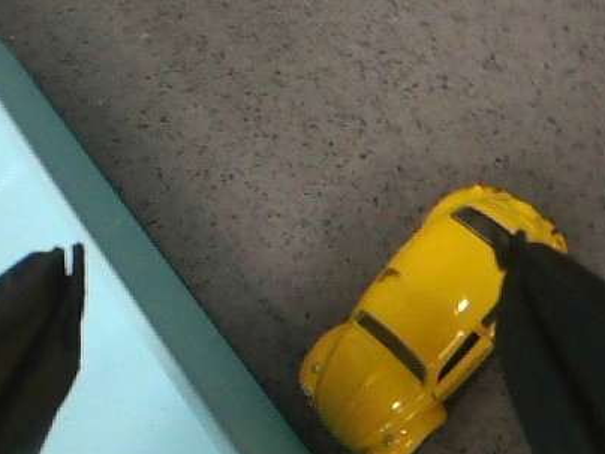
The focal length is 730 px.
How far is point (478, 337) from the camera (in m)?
0.239
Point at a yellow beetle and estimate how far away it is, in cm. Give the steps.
Pixel: (378, 376)
Edge pixels: (334, 434), (532, 207)
Size in the image = √((532 - 334)² + (434 - 207)²) = 301 px
Actual size ≈ 10.4 cm
Depth = focal length × actual size / size in the image = 730 × 10.4 / 301 = 25.2 cm
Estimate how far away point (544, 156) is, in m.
0.285
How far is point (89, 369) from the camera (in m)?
0.308
